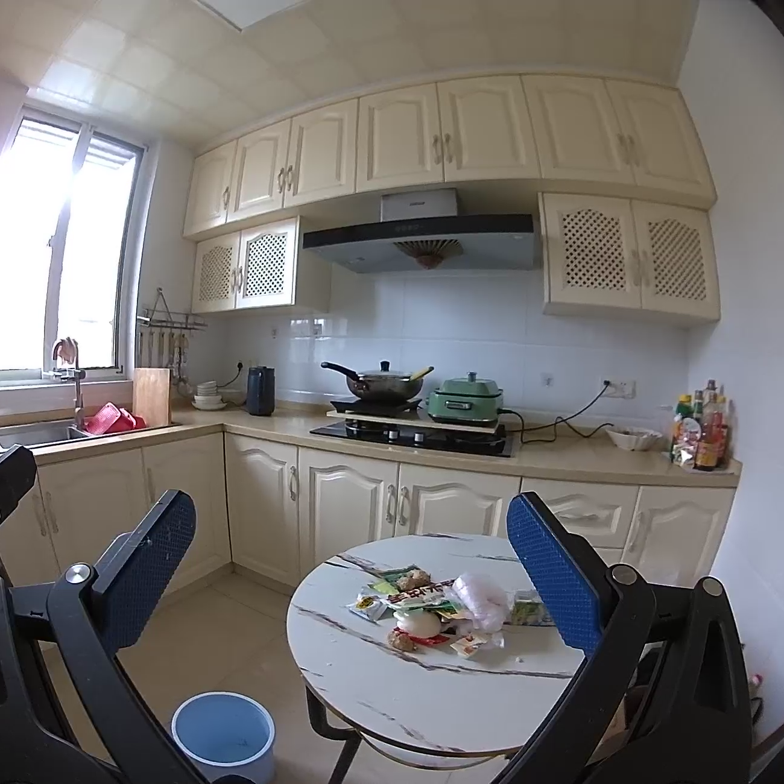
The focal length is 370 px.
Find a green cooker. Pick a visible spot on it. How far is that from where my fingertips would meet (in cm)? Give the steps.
Where the fingertips would meet: pixel (352, 488), depth: about 12.9 cm
Green cooker: pixel (471, 401), depth: about 117.0 cm
Forward = object depth - fingertip depth = 117.0 - 12.9 = 104.1 cm
Right of the fingertips: about 39.8 cm
Down from the fingertips: about 1.3 cm
Straight-line distance = sqrt(forward^2 + right^2 + down^2) = sqrt(104.1^2 + 39.8^2 + 1.3^2) = 111.5 cm
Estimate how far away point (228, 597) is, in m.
1.37
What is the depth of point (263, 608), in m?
1.32
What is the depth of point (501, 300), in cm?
152.4
